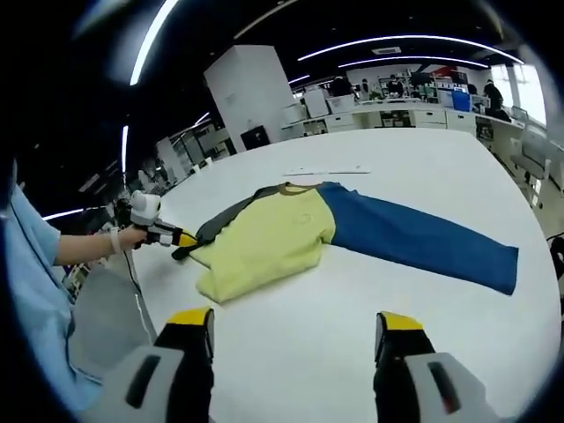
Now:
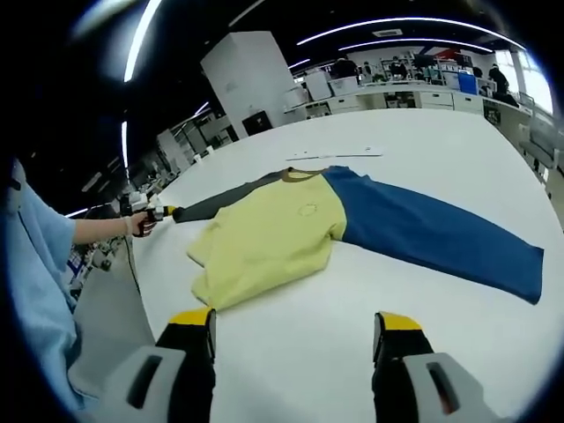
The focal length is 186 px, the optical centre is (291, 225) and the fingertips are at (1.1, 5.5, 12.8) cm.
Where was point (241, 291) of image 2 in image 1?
[241, 285]
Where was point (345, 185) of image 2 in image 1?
[336, 198]
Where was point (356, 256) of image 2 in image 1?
[344, 256]
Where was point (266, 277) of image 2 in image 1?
[264, 273]
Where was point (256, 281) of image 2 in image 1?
[255, 277]
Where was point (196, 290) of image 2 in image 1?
[199, 286]
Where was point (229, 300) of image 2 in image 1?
[230, 293]
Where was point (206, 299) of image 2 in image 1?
[209, 292]
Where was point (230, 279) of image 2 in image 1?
[231, 276]
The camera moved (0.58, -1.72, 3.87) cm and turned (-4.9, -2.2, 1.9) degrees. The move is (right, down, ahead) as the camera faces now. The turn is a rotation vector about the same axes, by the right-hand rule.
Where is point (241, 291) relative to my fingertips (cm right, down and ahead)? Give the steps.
Same point in image 1: (241, 285)
Lens distortion: small
Corrected for the turn = (241, 285) rotated by (4.9, 2.2, -1.9) degrees = (251, 269)
Parallax in y = 269 - 291 = -22 px
Pixels from centre = 269 - 225 = 44 px
Depth = (focal length * move down - pixels from centre * move ahead) / parallax = (186 * (-1.72) - 44 * 3.87) / (-22) = (-319.92 - 170.28) / (-22) = -490.2 / (-22) = 22.3 cm
Right of the camera ~ -6.5 cm
Down from the camera ~ 8.4 cm
From the fingertips = (right, down, depth) - fingertips = (-6.5, 8.4, 22.3) - (1.1, 5.5, 12.8) = (-7.6, 2.9, 9.5) cm
Between the fingers? no
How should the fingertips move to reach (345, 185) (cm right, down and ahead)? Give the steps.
Same point in image 1: (336, 198)
Lens distortion: small
Corrected for the turn = (336, 198) rotated by (4.9, 2.2, -1.9) degrees = (343, 180)
Parallax in y = 180 - 185 = -5 px, too small to triangulate
Estimated depth ~ 32.0 cm
Right of the camera ~ 9.7 cm
Down from the camera ~ -7.3 cm
From the fingertips = (right, down, depth) - fingertips = (9.7, -7.3, 32.0) - (1.1, 5.5, 12.8) = (8.6, -12.8, 19.2) cm
Between the fingers? no
